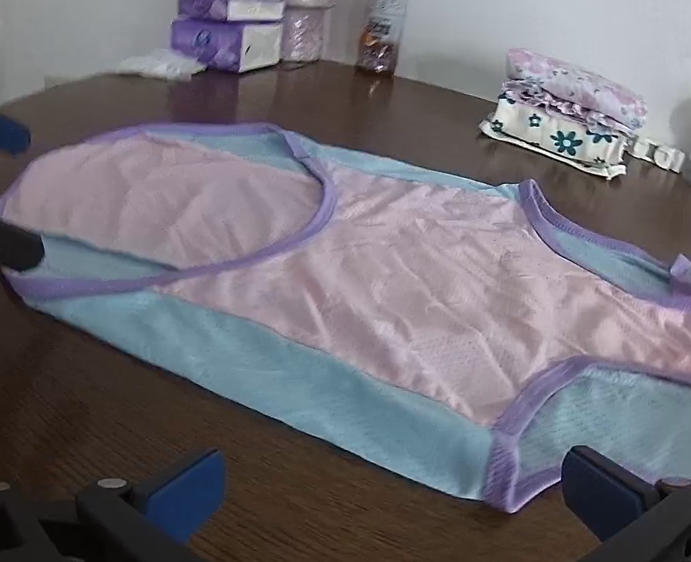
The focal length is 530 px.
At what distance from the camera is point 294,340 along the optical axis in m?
0.238

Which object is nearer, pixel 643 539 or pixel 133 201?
pixel 643 539

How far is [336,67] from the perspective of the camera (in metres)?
0.791

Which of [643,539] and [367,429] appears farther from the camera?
[367,429]

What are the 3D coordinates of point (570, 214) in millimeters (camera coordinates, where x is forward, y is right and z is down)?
(424, 192, -59)

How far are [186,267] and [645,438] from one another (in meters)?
0.249

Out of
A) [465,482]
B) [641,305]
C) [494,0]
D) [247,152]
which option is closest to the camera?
[465,482]

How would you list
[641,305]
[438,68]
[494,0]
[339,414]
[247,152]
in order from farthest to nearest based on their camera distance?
[438,68]
[494,0]
[247,152]
[641,305]
[339,414]

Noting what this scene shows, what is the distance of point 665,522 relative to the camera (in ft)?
0.212

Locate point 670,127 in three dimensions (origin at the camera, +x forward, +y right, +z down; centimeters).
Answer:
(64.8, 46.8, -23.6)

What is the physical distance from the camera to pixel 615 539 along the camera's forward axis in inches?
2.49

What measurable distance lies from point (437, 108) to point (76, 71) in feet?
3.564

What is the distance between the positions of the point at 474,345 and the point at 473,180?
22.0cm

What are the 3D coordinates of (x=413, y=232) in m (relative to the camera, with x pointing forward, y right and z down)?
(0.345, 0.044, -0.032)

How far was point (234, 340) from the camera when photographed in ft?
0.772

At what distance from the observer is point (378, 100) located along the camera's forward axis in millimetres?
646

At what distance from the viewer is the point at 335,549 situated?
0.524 ft

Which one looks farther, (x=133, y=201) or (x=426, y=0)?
(x=426, y=0)

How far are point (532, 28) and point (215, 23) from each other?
454mm

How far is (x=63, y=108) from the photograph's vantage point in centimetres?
52.7

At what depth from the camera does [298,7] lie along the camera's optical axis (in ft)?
2.449

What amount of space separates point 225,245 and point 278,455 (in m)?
0.151

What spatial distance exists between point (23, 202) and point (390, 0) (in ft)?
1.988
